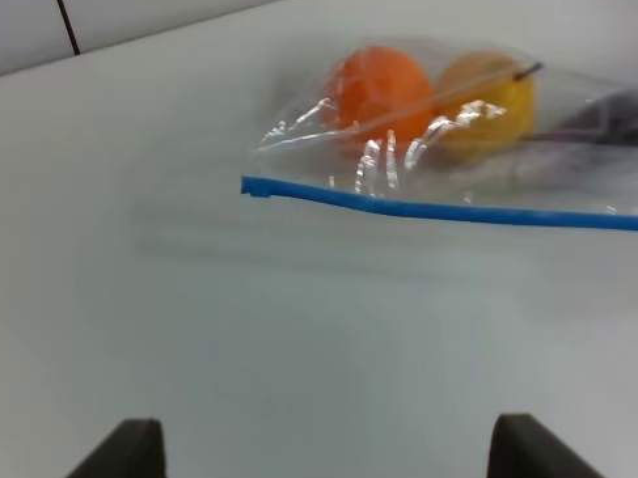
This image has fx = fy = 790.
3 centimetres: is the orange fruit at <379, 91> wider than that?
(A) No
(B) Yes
(B)
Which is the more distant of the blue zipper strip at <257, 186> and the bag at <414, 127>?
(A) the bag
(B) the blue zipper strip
(A)
